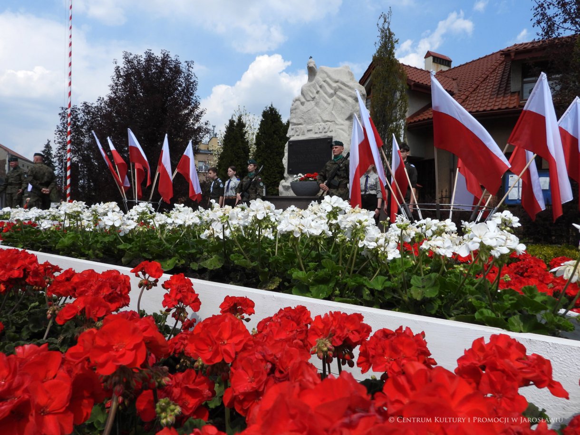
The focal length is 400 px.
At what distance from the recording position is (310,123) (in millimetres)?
10258

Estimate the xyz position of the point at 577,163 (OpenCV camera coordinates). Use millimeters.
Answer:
(2626, -491, 3650)

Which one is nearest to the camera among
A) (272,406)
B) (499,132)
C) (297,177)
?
(272,406)

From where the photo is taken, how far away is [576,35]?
973cm

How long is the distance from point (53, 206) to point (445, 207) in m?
8.55

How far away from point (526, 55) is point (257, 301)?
52.7 feet

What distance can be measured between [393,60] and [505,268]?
12.9 metres

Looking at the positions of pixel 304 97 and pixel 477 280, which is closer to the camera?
pixel 477 280

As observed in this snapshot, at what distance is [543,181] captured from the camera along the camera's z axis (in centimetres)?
1087

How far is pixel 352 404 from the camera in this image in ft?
1.76

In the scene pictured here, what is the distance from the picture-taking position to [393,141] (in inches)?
168

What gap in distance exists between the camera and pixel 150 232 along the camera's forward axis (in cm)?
466

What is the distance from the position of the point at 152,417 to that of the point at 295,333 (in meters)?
0.45

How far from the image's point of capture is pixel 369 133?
380cm

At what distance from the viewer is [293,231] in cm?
242

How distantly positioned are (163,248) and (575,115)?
3.88 metres

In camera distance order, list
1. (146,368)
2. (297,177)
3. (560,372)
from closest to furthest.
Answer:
(146,368)
(560,372)
(297,177)

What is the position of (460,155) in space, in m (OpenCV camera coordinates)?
(1.34, -0.49, 3.15)

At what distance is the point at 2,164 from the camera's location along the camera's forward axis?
47062mm

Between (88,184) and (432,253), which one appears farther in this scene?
(88,184)

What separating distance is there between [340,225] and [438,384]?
1.92 metres

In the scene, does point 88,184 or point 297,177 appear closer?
point 297,177

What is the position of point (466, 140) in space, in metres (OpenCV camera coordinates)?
(1.38, -0.60, 3.12)
